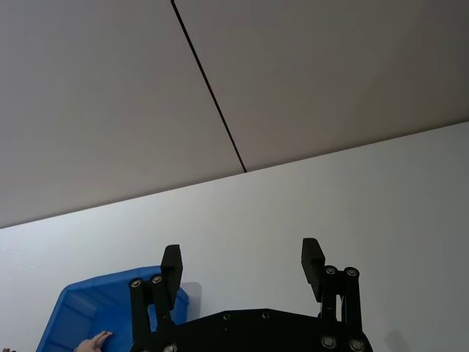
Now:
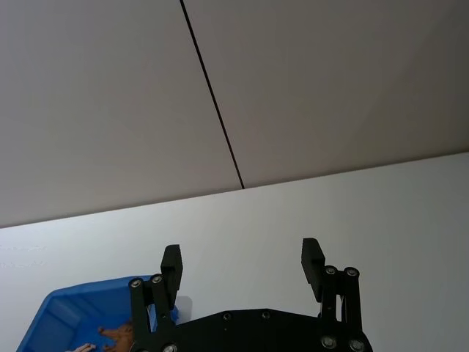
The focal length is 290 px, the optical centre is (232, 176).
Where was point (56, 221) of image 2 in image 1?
[65, 215]
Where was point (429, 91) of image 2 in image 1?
[430, 59]
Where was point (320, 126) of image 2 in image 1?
[319, 104]
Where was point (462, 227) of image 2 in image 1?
[467, 199]
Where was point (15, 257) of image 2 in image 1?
[30, 253]
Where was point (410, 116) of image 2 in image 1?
[411, 88]
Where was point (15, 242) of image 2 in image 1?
[29, 238]
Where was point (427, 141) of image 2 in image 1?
[430, 111]
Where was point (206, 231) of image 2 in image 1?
[211, 217]
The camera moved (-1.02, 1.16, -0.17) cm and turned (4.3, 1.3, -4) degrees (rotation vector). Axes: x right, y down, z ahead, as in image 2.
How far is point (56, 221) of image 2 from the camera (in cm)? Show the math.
In image 1: (65, 215)
Lens distortion: small
Corrected for the turn = (65, 215) rotated by (-4.3, -1.3, 4) degrees = (51, 226)
Parallax in x = 51 - 56 = -5 px, too small to triangulate
Depth by eye ≈ 67.0 cm
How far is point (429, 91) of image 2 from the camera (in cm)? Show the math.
In image 1: (430, 59)
Lens distortion: small
Corrected for the turn = (430, 59) rotated by (-4.3, -1.3, 4) degrees = (422, 98)
Parallax in x = 422 - 429 = -7 px, too small to triangulate
Depth by eye ≈ 42.8 cm
